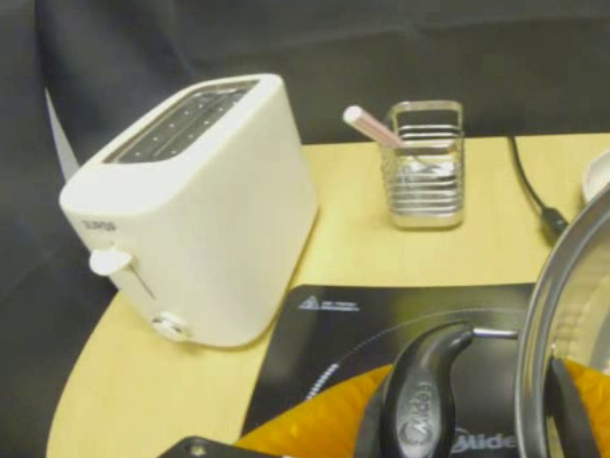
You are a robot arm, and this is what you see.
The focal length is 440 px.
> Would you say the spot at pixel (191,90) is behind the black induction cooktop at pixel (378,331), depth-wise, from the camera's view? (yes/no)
yes
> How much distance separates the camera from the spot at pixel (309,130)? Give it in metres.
about 0.629 metres
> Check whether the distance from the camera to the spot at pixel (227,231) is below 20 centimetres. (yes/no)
no
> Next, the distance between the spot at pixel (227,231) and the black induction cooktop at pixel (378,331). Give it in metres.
about 0.134 metres
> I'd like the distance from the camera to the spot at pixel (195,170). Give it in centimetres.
about 28.2 centimetres
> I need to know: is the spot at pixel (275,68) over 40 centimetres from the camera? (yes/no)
yes
